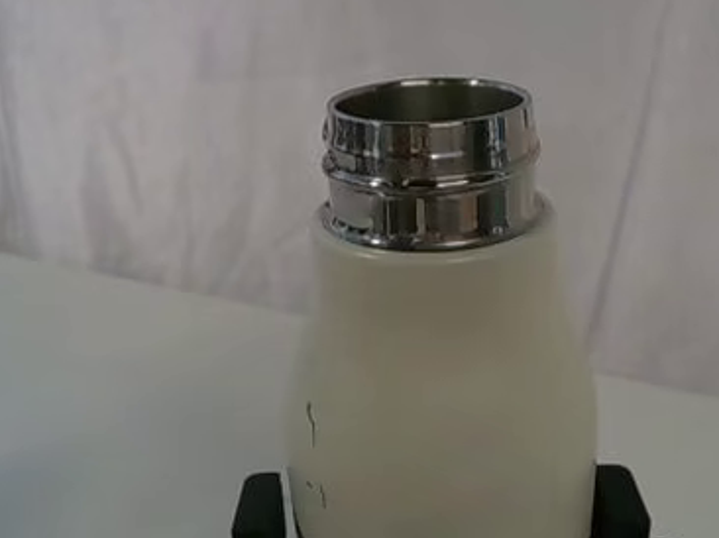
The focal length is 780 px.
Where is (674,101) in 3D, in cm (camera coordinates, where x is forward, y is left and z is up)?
(44.0, -18.5, 9.8)

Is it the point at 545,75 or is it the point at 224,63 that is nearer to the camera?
the point at 545,75

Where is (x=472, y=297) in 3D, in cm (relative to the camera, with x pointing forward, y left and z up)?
(13.2, -1.9, -0.5)

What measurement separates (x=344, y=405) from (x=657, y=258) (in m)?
0.391

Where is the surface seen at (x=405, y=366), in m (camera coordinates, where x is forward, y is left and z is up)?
(0.136, -0.008, -0.017)

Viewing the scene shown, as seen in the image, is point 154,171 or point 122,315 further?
point 154,171

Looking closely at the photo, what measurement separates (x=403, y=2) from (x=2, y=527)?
368 mm

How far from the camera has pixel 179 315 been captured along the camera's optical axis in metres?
0.539

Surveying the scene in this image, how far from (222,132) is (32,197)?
0.750ft

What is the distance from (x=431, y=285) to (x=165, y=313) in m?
0.438

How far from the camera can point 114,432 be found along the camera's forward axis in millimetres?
429

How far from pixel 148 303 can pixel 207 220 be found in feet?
0.343

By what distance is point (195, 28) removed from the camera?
0.566m

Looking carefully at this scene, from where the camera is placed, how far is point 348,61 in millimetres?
522

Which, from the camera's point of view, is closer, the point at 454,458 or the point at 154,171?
the point at 454,458

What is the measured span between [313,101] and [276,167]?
6.4cm

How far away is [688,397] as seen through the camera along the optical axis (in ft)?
1.413

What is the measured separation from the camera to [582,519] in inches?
6.09

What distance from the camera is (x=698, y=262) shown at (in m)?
0.472

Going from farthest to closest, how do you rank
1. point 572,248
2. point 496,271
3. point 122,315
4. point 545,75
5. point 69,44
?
point 69,44, point 122,315, point 572,248, point 545,75, point 496,271

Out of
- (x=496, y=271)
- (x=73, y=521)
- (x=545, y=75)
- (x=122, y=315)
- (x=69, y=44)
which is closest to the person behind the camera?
(x=496, y=271)

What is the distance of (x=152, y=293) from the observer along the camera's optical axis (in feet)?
1.869

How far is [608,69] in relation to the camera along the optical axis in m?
0.449
